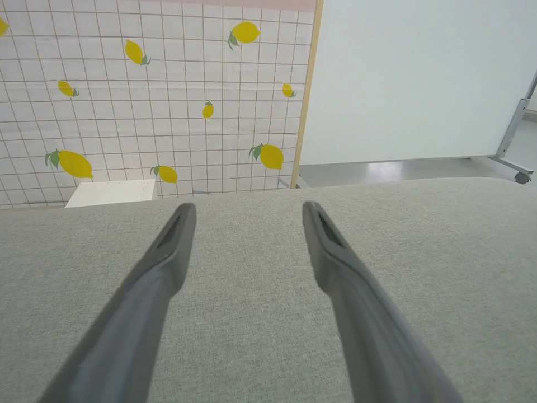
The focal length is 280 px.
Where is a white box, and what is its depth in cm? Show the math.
Pixel: (111, 193)
Opposite edges: (72, 195), (154, 188)
Size in the image = √((154 - 72)² + (195 - 188)²) = 82 px
True size ≈ 23.1 cm
Distance from the camera = focal length × true size / size in the image = 280 × 23.1 / 82 = 78.9 cm
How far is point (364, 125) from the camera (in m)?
1.114
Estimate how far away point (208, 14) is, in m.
0.684
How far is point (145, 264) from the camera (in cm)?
8.3
